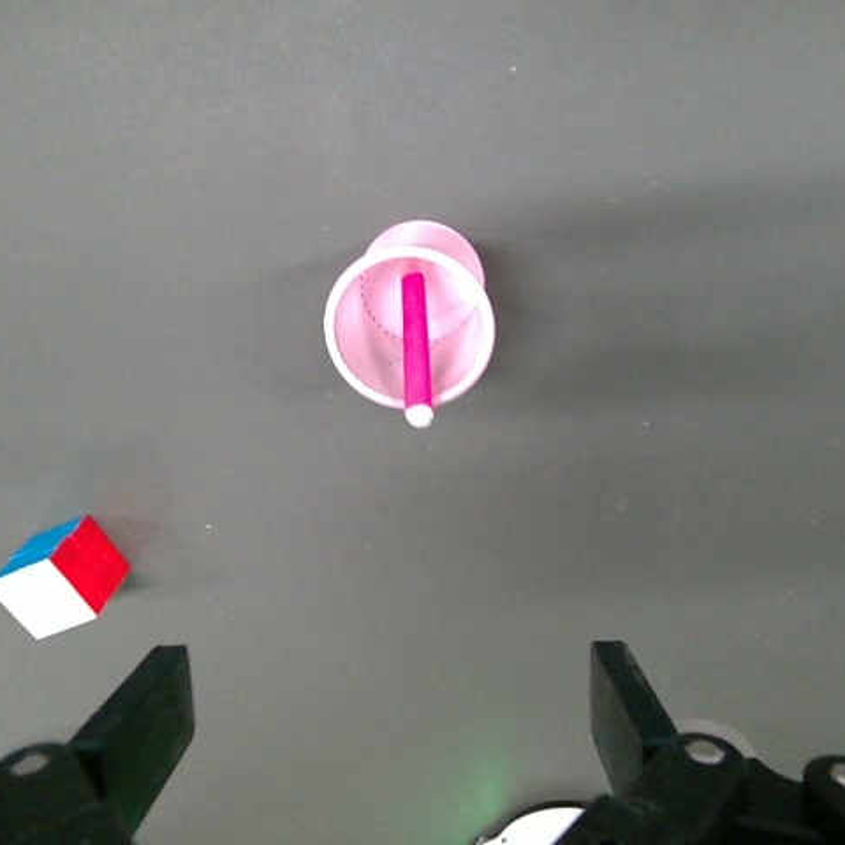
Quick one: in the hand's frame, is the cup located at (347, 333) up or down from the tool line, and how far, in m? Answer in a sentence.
In the gripper's frame, the vertical correction needed to align with the cup located at (347, 333) is 0.10 metres up.
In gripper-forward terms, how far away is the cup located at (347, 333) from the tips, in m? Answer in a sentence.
To be level with the cup located at (347, 333), the gripper must still advance 0.24 metres.
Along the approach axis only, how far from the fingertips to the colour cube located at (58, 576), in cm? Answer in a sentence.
Depth-wise, along the approach, the colour cube located at (58, 576) lies in front of the fingers by 33 centimetres.
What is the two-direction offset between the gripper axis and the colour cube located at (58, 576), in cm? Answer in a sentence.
The in-plane displacement from the gripper axis to the colour cube located at (58, 576) amounts to 27 centimetres to the left and 8 centimetres down.
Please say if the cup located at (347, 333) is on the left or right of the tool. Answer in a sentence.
Compared with the jaws, the cup located at (347, 333) is off to the left.
